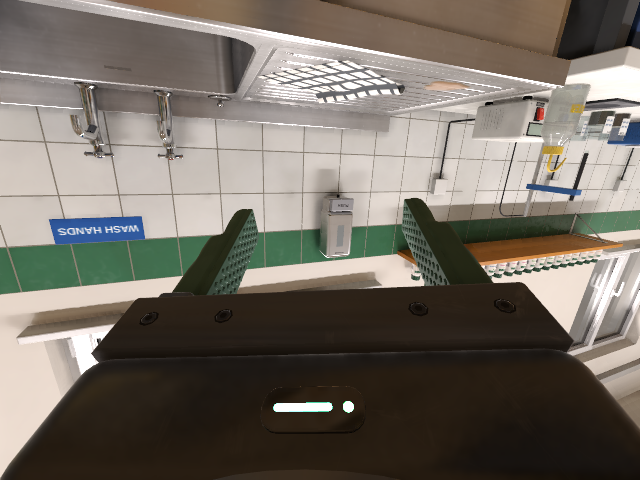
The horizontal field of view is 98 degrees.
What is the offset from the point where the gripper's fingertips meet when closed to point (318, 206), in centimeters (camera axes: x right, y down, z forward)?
(-1.1, -12.3, 95.2)

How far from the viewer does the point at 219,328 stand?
7.0 centimetres

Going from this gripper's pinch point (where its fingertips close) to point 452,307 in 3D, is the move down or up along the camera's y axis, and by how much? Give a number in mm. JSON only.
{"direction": "down", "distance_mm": 29}

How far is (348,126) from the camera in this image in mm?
1044

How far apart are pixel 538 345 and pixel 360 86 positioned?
0.669 metres

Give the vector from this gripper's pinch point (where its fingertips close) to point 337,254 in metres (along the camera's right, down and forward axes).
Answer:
(0.065, 0.071, 0.943)

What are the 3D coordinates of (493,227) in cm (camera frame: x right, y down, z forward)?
(94.5, -6.8, 150.7)

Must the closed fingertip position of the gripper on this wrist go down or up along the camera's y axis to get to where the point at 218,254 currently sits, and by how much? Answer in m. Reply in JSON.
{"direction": "down", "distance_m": 0.019}

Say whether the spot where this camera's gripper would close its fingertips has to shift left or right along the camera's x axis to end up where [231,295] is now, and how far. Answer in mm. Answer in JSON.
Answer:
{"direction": "left", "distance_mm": 30}

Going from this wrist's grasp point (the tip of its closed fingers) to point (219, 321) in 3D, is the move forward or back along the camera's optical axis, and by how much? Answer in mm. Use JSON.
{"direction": "back", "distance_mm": 92}

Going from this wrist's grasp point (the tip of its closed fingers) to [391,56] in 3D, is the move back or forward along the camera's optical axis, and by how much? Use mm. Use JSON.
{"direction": "forward", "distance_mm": 252}

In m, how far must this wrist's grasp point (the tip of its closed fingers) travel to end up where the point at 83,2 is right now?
0.369

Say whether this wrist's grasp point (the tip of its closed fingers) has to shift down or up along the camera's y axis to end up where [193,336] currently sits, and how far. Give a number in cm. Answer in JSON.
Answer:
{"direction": "down", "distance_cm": 3.6}

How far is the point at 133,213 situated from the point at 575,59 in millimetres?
1237

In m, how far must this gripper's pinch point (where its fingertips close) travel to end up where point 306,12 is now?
0.344

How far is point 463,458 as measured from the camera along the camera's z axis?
43mm

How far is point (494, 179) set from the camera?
1.401m

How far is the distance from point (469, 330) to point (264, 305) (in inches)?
1.99

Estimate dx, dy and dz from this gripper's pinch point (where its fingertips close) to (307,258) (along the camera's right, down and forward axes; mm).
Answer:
(-58, 91, 1008)

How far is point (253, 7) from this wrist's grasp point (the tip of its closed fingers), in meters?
0.334
